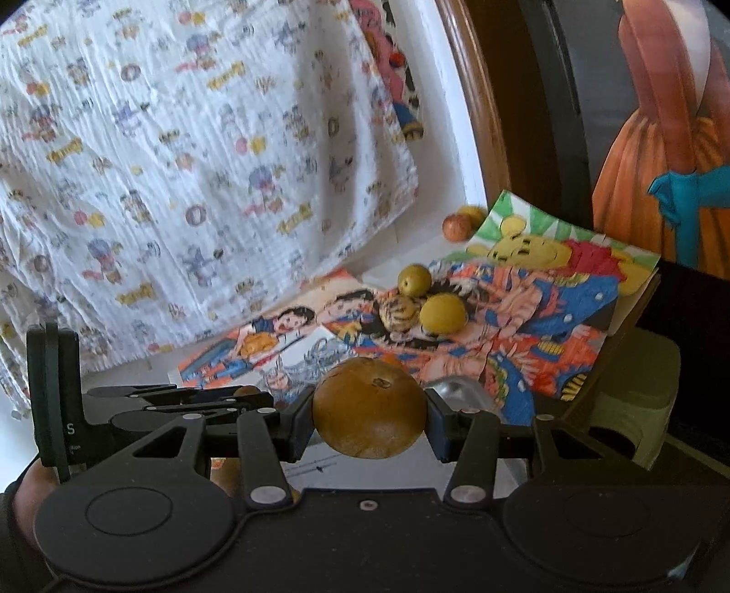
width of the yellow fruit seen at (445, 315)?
~6.2 centimeters.
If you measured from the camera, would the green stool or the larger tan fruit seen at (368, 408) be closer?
The larger tan fruit.
